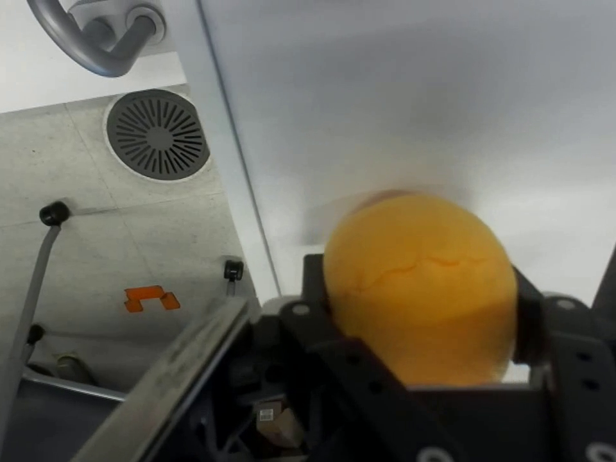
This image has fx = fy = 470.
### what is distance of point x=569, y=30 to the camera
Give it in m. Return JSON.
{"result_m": 0.128}

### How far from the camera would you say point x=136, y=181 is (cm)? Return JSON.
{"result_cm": 111.5}

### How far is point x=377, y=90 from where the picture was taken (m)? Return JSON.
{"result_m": 0.139}

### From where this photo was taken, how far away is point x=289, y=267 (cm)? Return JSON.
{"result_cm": 18.5}

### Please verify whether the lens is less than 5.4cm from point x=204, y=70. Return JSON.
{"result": false}

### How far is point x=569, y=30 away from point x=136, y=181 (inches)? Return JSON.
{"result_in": 43.2}

